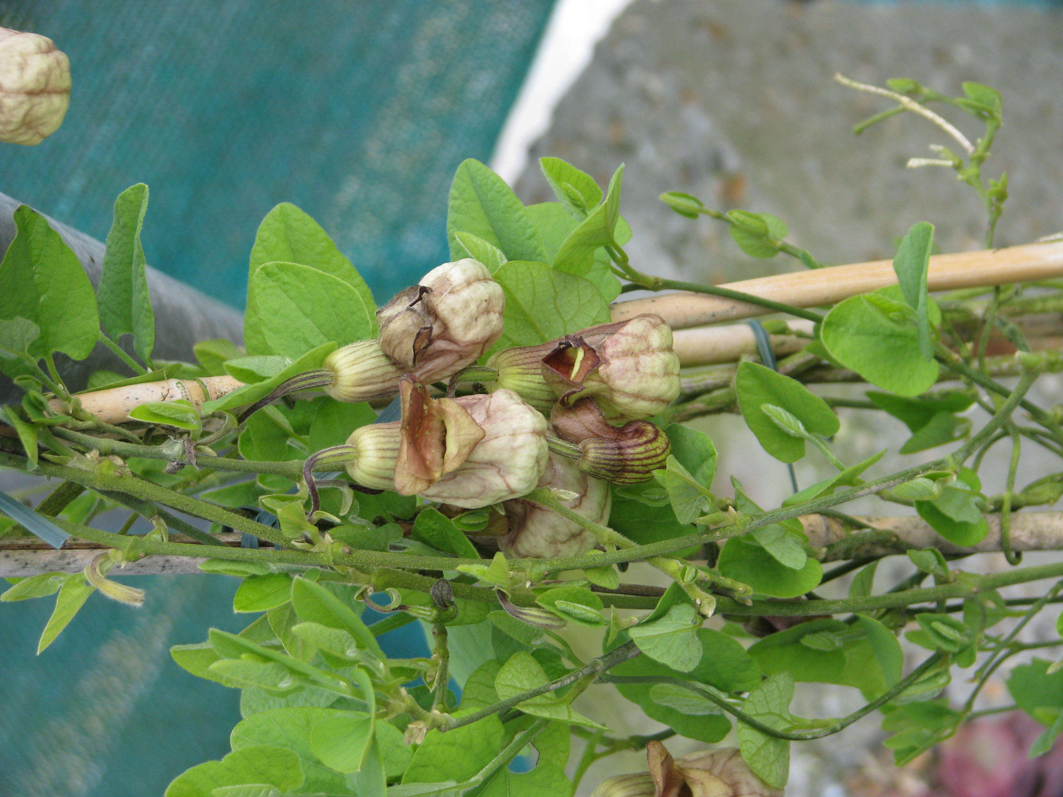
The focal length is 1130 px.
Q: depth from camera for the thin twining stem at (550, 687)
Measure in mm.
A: It's 349 mm away.
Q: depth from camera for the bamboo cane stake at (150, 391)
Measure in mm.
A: It's 358 mm away.
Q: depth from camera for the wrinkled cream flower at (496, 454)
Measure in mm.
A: It's 327 mm away.
